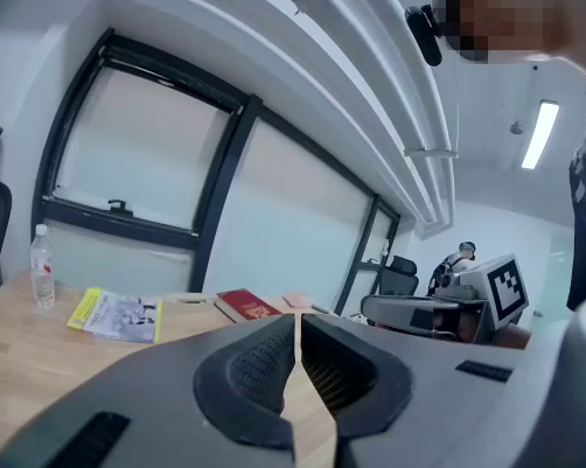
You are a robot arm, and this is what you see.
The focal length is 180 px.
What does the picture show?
A wide-angle view past dark gripper jaws shows a wooden table with a red book, a yellow-edged magazine and a clear bottle, beside large windows in an office-like room.
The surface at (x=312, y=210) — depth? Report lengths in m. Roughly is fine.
1.5 m
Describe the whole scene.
A gripper with dark jaws points over a light wooden table holding a clear plastic bottle, a yellow-edged magazine and a red book. Behind the table are large dark-framed windows with pale panes, and white pipes run along the ceiling near a bright light. On the right are a black-and-white square marker, a black office chair and a person in the background, with part of another person at the edge.
